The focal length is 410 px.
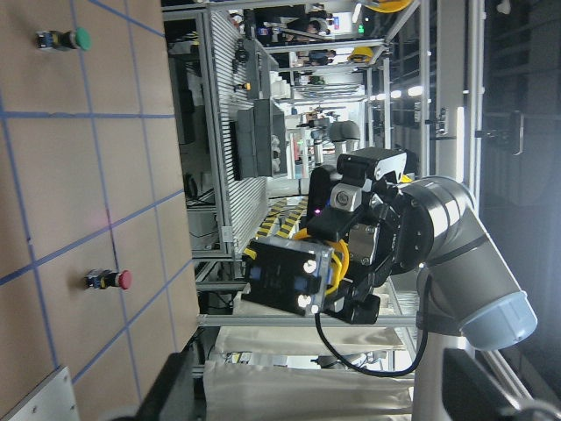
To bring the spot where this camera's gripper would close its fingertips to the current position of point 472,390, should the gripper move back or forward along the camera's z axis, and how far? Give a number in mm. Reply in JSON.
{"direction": "back", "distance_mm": 39}

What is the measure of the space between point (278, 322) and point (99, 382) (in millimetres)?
676

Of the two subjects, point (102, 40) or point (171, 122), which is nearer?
point (102, 40)

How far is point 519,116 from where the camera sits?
118.9cm

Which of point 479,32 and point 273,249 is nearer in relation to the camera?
point 273,249

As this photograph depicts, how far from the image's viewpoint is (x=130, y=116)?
101.3 centimetres

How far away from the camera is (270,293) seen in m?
0.266

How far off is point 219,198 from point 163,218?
0.827 metres

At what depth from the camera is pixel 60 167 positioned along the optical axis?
2.421ft

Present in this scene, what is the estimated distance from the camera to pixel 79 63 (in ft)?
2.646

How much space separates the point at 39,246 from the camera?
0.681 m

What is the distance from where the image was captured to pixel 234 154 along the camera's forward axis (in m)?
2.137

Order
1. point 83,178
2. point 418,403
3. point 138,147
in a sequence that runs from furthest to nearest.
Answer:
point 138,147
point 83,178
point 418,403

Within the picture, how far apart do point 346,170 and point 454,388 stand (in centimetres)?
20.3

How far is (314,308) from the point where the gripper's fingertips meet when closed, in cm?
10.1

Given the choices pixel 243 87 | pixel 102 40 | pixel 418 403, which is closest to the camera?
pixel 418 403

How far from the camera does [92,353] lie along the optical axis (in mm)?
819

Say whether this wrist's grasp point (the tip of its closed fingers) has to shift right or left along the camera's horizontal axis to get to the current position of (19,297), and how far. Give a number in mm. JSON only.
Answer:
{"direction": "left", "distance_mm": 424}

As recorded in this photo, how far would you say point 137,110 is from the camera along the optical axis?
1045 millimetres

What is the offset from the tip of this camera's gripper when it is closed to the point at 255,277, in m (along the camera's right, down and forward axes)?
(-0.031, -0.014, 0.108)

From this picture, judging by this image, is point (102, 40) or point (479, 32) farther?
point (479, 32)

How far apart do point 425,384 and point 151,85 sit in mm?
1005

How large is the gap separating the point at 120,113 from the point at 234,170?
1.184 meters

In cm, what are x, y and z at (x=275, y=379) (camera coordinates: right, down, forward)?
(-3.8, 88.3, 214.8)

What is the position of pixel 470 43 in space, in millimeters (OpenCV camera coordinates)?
(582, -525, 1262)

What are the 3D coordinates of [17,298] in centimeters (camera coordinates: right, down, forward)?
(-41.2, 13.5, 63.0)

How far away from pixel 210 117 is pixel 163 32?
0.708 metres
